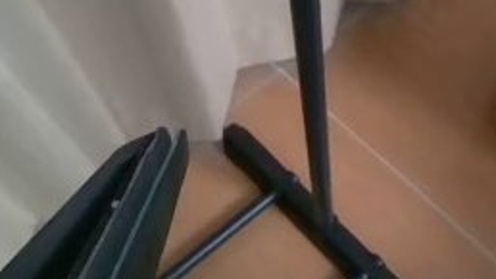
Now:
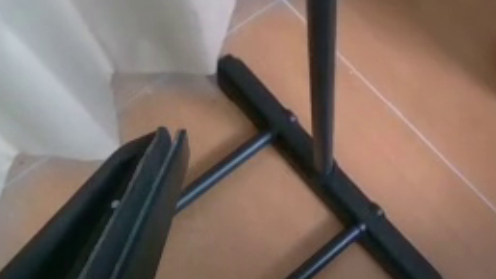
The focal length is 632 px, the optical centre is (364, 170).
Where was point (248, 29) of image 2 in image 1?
[250, 100]
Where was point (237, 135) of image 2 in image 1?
[242, 197]
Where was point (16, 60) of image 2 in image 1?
[39, 129]
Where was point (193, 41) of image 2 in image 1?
[198, 106]
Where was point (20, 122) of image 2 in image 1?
[40, 190]
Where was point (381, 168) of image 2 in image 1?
[380, 221]
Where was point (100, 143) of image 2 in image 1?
hidden
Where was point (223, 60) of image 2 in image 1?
[229, 129]
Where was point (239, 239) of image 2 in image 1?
out of view
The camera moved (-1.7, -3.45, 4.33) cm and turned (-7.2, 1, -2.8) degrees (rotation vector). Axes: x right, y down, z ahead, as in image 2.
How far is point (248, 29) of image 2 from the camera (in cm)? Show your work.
Same point in image 1: (250, 100)
Lens distortion: small
Without the rotation = (250, 100) rotated by (7.2, -1, 2.8) degrees = (241, 12)
Parallax in y = 12 - 29 = -17 px
Pixels from centre = 12 - 170 = -158 px
Depth = (focal length * move down - pixels from centre * move ahead) / parallax = (632 * (-3.45) - (-158) * 4.33) / (-17) = (-2180.4 - (-684.14)) / (-17) = -1496.26 / (-17) = 88.0 cm
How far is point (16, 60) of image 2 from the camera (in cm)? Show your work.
Same point in image 1: (39, 129)
Lens distortion: small
Without the rotation = (39, 129) rotated by (7.2, -1, 2.8) degrees = (23, 31)
Parallax in y = 31 - 60 = -29 px
Pixels from centre = 31 - 170 = -139 px
Depth = (focal length * move down - pixels from centre * move ahead) / parallax = (632 * (-3.45) - (-139) * 4.33) / (-29) = (-2180.4 - (-601.87)) / (-29) = -1578.53 / (-29) = 54.4 cm
